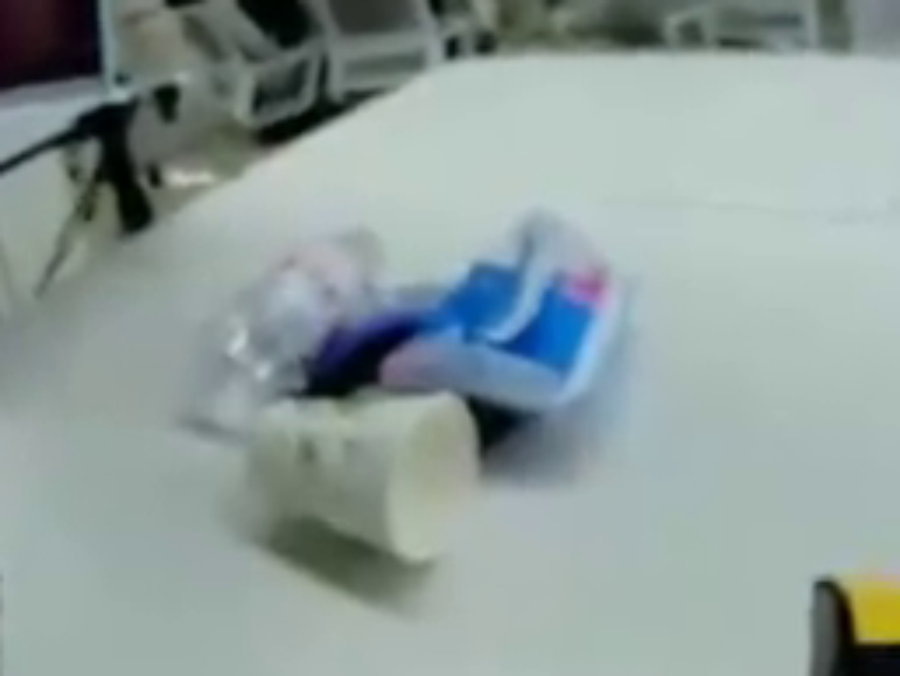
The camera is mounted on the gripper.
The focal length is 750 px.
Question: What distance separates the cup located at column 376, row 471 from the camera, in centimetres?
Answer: 27.7 cm

